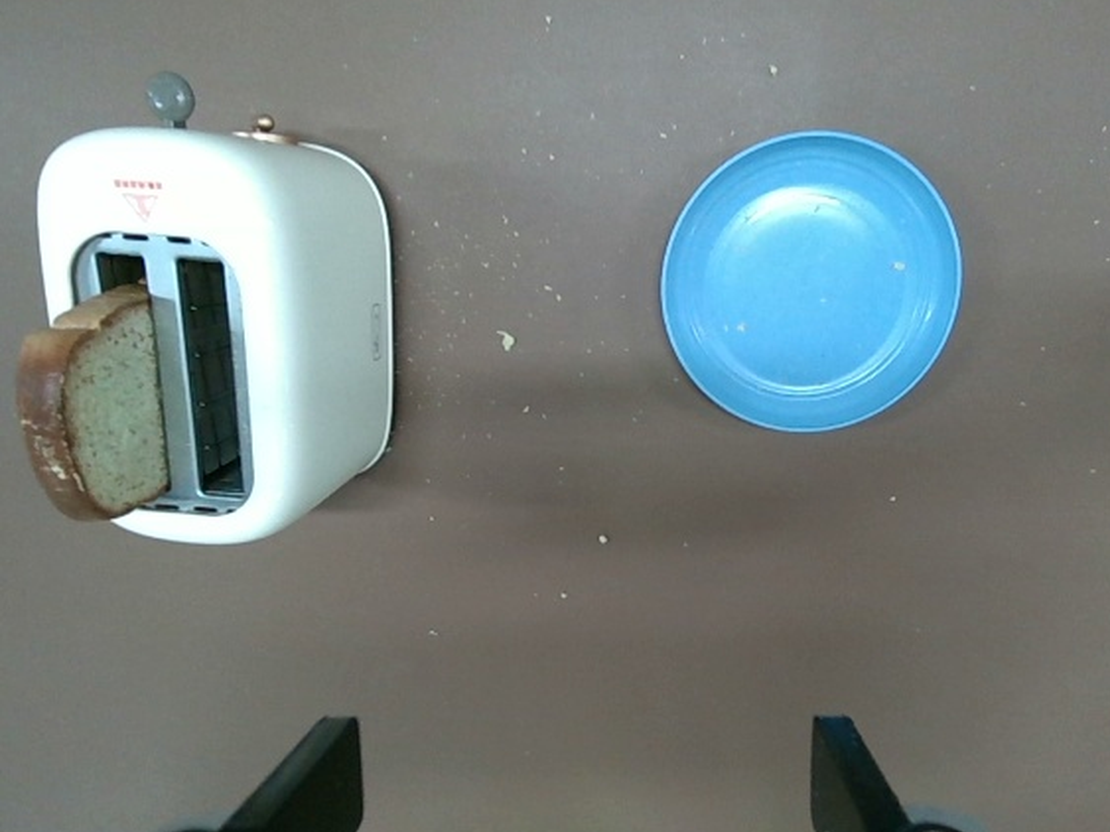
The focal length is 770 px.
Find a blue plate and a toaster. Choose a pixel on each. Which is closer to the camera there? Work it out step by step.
Blue plate: at (809, 277), depth: about 52.3 cm
Toaster: at (296, 298), depth: about 40.2 cm
Depths: 40.2 < 52.3
Closer: toaster
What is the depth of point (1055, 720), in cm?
62.5
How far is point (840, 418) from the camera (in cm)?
53.9
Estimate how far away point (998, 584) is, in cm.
59.2
